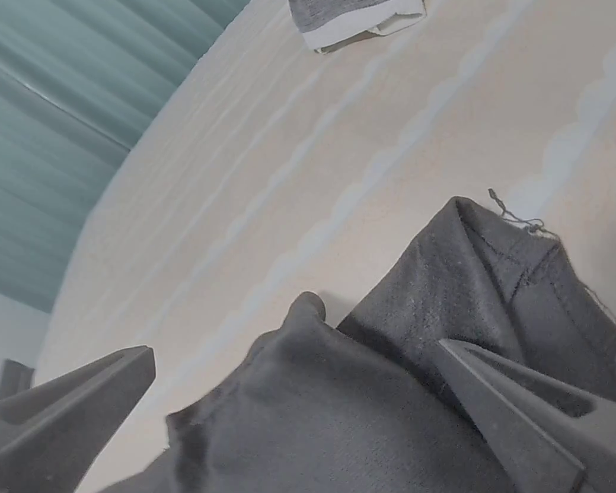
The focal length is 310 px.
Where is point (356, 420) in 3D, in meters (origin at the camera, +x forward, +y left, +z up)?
(0.105, -0.018, -0.063)

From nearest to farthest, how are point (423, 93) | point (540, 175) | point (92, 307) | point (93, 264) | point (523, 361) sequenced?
point (523, 361)
point (540, 175)
point (423, 93)
point (92, 307)
point (93, 264)

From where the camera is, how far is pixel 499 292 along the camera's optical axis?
9.9cm

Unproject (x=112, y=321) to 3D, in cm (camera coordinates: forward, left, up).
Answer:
(38.2, 26.9, -11.2)

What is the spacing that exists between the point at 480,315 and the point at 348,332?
0.05 m

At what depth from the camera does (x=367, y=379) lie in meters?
0.11

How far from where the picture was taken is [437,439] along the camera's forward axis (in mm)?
87

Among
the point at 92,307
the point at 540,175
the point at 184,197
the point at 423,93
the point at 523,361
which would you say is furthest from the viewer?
the point at 92,307

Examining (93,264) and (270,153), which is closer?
(270,153)

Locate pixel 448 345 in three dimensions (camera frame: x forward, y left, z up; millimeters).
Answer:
(94, -45, -32)

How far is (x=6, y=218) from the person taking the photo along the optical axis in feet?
4.46

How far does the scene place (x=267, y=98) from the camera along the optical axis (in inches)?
12.72

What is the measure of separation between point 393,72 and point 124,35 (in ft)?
4.84

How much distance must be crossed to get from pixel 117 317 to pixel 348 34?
433mm

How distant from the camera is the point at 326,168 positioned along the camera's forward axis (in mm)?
201

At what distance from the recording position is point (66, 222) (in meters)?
1.56

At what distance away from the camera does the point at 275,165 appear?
248 mm

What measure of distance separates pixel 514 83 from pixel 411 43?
0.322ft

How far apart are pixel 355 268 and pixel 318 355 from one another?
0.05 m

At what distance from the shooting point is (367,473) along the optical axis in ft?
0.32

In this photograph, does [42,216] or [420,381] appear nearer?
[420,381]

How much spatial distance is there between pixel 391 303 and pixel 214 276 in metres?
0.16

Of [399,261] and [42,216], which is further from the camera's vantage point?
[42,216]
